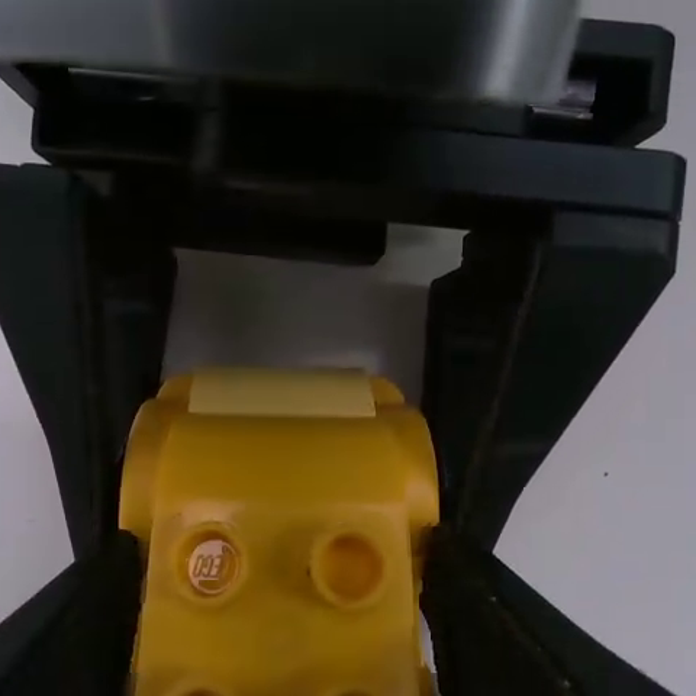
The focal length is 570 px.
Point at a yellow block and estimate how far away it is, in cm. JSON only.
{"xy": [279, 515], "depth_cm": 7.9}
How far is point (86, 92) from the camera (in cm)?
8.7
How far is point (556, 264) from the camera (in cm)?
7.9
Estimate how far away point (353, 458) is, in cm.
8.5
